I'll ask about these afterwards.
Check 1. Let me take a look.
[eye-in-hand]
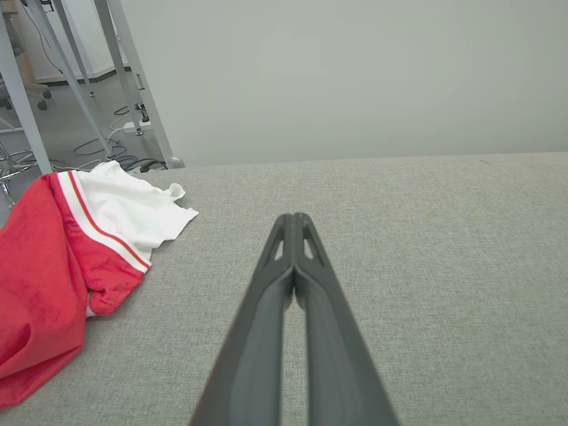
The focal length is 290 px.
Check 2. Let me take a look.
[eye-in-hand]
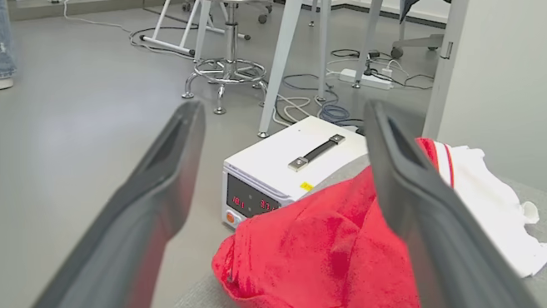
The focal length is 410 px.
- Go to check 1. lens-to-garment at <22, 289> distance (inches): 9
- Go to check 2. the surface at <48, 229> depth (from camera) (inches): 36
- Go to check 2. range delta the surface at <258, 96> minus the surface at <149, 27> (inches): -33
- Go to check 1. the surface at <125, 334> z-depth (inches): 10
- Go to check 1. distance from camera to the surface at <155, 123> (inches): 27
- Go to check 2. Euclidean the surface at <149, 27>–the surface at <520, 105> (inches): 88
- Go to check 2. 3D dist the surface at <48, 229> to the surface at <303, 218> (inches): 29
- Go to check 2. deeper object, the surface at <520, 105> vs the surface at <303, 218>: surface at <520, 105>
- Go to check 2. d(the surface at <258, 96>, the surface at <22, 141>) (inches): 33
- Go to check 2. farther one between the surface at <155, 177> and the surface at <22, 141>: surface at <22, 141>
